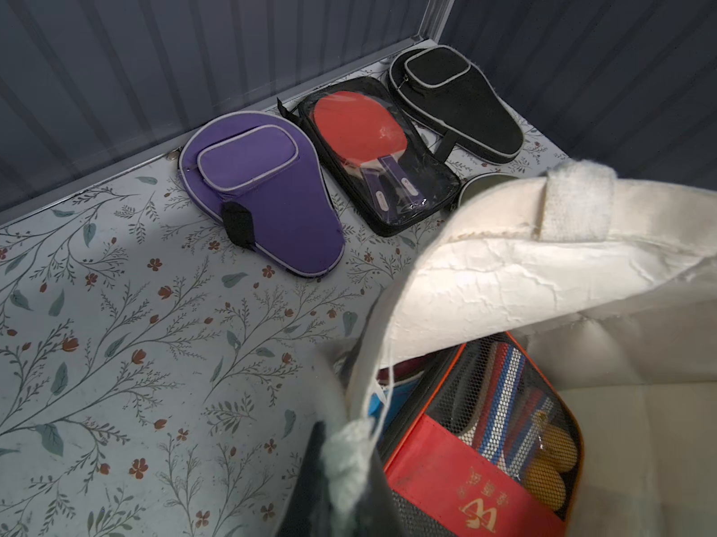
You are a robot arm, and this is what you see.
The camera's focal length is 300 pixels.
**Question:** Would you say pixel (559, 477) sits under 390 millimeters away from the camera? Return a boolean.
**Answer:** true

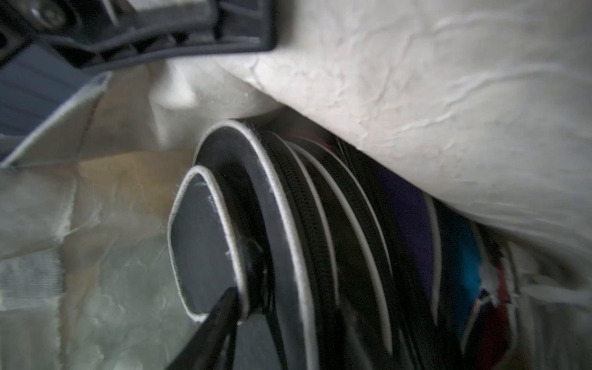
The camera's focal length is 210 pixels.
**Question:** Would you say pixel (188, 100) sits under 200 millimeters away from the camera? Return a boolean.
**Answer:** true

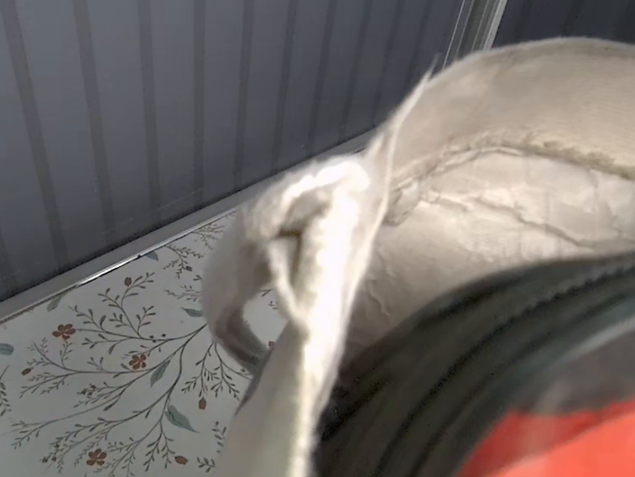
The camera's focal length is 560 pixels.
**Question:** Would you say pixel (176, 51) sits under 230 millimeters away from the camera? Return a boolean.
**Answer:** false

